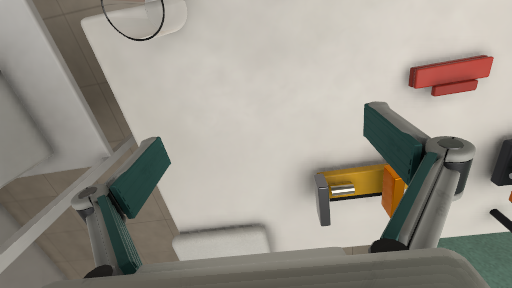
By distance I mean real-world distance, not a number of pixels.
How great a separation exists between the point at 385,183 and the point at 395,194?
28 mm

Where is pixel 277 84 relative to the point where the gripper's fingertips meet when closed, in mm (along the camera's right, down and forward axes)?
(32, -91, 216)

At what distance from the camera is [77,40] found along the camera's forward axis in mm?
1057

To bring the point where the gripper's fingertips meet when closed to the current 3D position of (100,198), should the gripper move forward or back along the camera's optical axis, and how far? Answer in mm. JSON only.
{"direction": "back", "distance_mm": 55}

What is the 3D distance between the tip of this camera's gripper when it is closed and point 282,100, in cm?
24.2

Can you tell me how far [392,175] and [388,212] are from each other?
0.080 m

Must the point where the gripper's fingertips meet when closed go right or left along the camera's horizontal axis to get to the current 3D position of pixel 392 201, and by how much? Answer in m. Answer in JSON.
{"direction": "right", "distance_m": 0.226}

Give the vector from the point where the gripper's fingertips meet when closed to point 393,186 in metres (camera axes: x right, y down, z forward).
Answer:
(0.219, 0.075, 0.212)

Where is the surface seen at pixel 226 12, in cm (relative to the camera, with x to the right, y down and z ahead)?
(-4.3, -18.9, 34.2)

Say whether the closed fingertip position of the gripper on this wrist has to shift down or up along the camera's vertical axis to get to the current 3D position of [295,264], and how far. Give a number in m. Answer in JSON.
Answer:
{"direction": "down", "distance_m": 0.032}

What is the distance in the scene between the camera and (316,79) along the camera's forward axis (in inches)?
15.06

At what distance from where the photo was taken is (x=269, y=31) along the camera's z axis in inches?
13.85

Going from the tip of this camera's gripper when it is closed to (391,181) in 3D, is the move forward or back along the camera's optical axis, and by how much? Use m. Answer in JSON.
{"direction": "forward", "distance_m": 0.216}

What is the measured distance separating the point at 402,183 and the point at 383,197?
6.4 centimetres

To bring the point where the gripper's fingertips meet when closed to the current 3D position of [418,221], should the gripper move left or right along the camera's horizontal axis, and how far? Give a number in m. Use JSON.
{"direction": "right", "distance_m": 0.050}

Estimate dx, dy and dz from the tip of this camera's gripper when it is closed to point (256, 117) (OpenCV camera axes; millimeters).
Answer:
(-2, -40, 244)

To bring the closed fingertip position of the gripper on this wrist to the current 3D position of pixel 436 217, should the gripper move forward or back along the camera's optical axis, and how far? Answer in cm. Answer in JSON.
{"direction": "back", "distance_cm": 9.2}

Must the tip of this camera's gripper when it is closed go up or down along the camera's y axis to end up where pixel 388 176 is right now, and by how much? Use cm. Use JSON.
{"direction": "down", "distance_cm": 6.1}

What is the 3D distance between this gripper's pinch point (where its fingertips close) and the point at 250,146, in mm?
272

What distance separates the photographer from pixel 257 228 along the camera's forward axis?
520 mm
